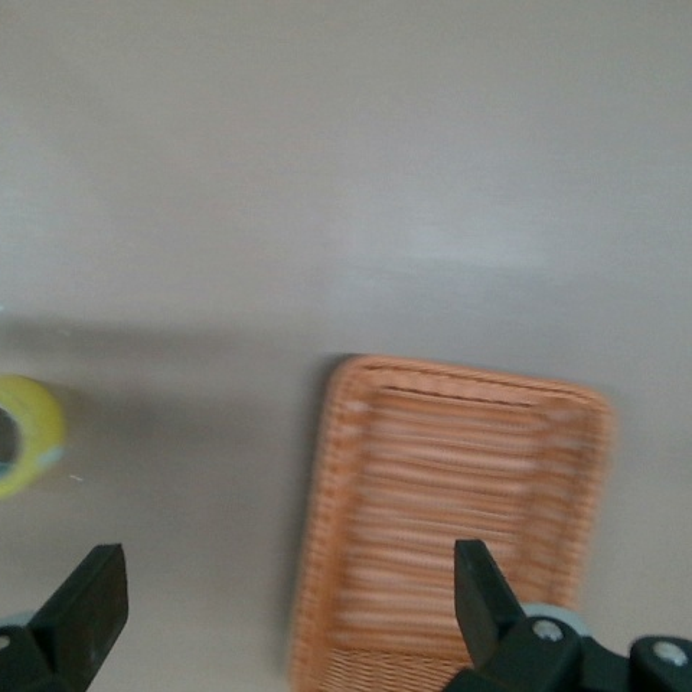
Looking at the image, how far left or right of the fingertips is the basket at column 454, row 503?
[1] 138 mm right
[2] 138 mm left
-> [1] 138 mm right
Quick check: fingertips to the basket at column 454, row 503, along the approach axis, how far?
[1] 557 mm
[2] 366 mm
[3] 240 mm
[4] 849 mm
-> [2] 366 mm
